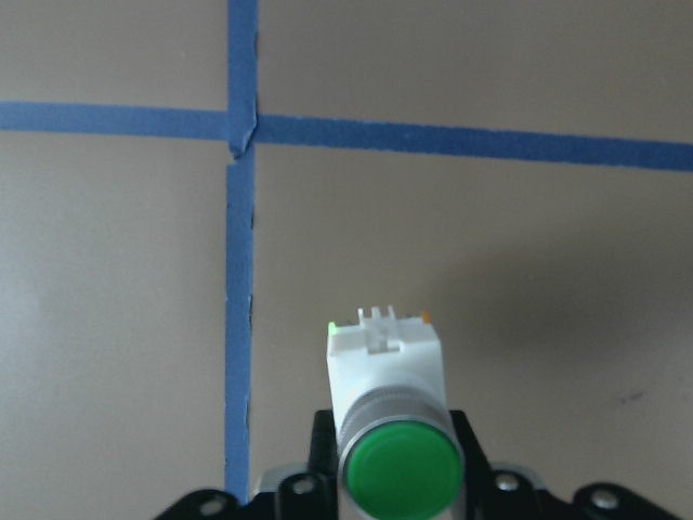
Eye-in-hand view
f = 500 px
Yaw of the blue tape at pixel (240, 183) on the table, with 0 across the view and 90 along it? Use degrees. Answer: 87
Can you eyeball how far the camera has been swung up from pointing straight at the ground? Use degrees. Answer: 12
